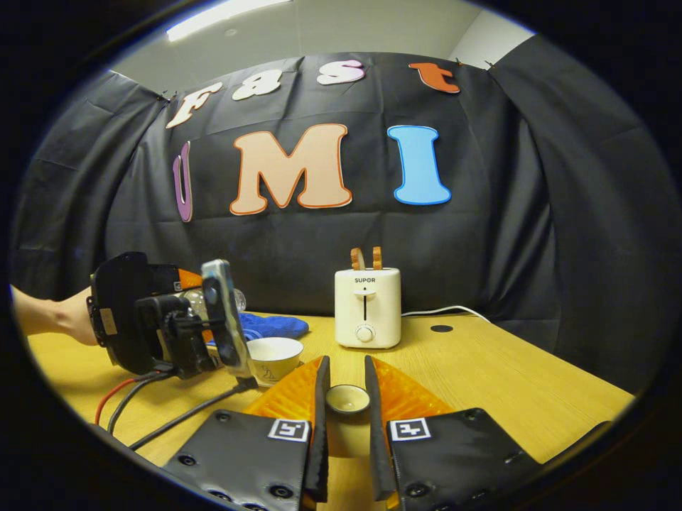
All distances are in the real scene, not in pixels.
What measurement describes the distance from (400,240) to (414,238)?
4.1 centimetres

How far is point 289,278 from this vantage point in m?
0.674

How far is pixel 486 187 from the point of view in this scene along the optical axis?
54.6cm

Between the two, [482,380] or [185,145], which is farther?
[185,145]

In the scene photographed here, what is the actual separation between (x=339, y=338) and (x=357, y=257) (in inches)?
8.02

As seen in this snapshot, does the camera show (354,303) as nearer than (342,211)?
Yes

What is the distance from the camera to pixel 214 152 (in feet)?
2.145

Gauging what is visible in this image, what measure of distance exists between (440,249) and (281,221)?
463mm

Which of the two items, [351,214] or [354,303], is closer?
[354,303]

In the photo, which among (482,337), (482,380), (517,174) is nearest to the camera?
(482,380)

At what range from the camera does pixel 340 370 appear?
321 mm

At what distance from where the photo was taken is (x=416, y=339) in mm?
444

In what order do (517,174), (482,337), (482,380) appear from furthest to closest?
(517,174)
(482,337)
(482,380)

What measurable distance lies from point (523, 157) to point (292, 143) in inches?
30.35

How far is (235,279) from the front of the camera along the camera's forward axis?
0.694 meters

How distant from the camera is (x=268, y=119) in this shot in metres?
0.638

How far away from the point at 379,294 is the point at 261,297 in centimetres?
45.8

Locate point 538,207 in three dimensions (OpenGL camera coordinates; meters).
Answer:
(0.611, 0.177, -0.486)

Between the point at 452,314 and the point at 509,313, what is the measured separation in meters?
0.200

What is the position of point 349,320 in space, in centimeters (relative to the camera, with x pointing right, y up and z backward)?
(1.5, -13.9, -40.9)

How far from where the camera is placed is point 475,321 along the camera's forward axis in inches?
20.38

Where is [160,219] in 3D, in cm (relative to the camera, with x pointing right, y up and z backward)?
(-74.4, 17.3, -70.2)

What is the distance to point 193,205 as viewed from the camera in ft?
2.183
